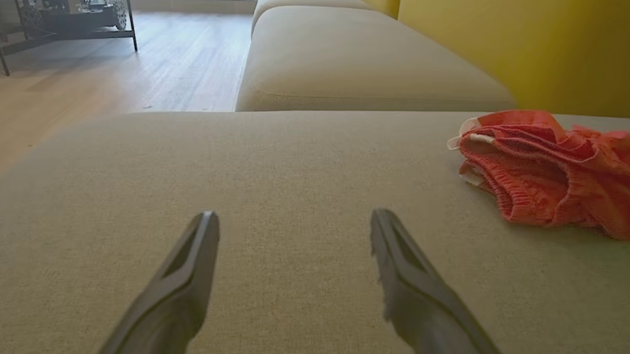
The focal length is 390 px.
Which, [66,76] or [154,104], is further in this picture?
[66,76]

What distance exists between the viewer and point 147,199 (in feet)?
1.064

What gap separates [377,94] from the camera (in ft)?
2.473

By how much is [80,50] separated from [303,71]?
2.103 meters

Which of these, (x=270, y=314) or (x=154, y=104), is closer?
(x=270, y=314)

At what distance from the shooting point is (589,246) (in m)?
0.306

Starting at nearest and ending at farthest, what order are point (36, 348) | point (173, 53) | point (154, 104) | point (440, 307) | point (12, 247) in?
point (440, 307) → point (36, 348) → point (12, 247) → point (154, 104) → point (173, 53)

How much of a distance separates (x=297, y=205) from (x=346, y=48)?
724 millimetres

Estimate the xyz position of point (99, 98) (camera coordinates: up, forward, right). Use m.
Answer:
(0.343, 1.631, -0.941)

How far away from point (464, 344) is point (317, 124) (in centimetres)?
43.2

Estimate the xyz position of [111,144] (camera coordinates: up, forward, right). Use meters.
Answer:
(0.037, 0.424, -0.231)

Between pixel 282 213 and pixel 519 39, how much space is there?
2.623 ft

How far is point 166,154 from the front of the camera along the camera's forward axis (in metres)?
0.397

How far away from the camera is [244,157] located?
1.298ft

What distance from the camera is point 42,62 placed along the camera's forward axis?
2006 millimetres

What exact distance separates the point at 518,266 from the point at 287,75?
1.956ft

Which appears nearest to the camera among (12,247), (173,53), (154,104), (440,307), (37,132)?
(440,307)

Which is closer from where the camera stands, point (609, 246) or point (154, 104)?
point (609, 246)

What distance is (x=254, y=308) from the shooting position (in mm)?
239

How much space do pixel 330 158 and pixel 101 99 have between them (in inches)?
61.93

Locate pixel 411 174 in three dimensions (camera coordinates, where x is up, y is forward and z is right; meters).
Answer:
(0.002, 0.377, 0.093)

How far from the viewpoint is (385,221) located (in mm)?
99

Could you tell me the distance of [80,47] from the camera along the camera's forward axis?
7.589 ft
